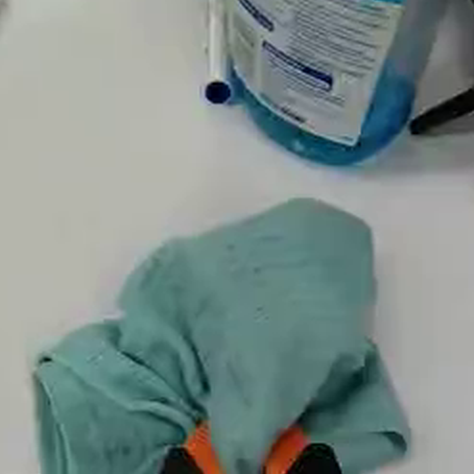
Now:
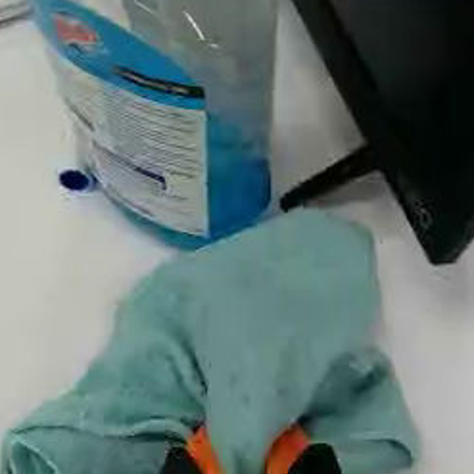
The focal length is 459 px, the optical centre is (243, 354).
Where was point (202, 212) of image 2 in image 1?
[359, 118]
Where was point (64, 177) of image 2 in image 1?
[209, 89]
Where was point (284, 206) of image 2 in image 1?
[412, 132]
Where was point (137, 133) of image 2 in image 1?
[322, 29]
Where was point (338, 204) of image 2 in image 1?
[466, 132]
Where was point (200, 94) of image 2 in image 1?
out of view
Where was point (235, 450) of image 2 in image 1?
moved
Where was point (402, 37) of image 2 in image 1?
out of view
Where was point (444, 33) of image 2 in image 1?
out of view
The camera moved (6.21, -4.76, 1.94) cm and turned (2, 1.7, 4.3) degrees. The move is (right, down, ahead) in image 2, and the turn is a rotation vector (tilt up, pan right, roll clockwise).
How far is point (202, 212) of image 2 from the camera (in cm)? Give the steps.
Same point in image 1: (359, 118)
Lens distortion: small
Without the rotation = (359, 118) rotated by (-2, -1.7, -4.3) degrees = (326, 132)
Shift in x = 326 − 202 = 124 px
Pixels from centre = 326 − 243 = 83 px
Depth = (focal length × move right − pixels from centre × move ahead) / shift = (459 × 6.21 − 83 × 1.94) / 124 = (2850.39 − 161.02) / 124 = 2689.37 / 124 = 21.7 cm
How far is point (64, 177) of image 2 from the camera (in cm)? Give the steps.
Same point in image 1: (209, 89)
Lens distortion: small
Without the rotation = (209, 89) rotated by (-2, -1.7, -4.3) degrees = (177, 113)
Shift in x = 177 − 64 = 113 px
Pixels from centre = 177 − 243 = -66 px
Depth = (focal length × move right − pixels from centre × move ahead) / shift = (459 × 6.21 − (-66) × 1.94) / 113 = (2850.39 − (-128.04)) / 113 = 2978.43 / 113 = 26.4 cm
